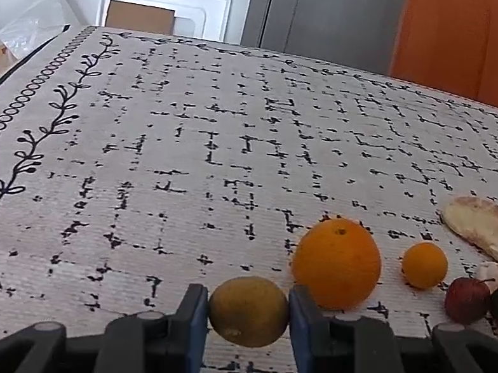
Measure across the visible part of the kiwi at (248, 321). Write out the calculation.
Actual size ≈ 2.1 cm
Endpoints: (248, 276), (248, 347)
Apparent size = 347 - 276 = 71 px
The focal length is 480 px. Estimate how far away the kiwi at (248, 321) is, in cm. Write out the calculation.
Depth = focal length * actual size / apparent size = 480 * 2.1 / 71 = 14.2 cm
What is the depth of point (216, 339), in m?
0.187
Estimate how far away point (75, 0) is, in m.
1.580
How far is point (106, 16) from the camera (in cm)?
158.1
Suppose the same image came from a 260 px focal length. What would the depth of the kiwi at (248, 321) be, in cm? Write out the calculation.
Depth = focal length * actual size / apparent size = 260 * 2.1 / 71 = 7.7 cm
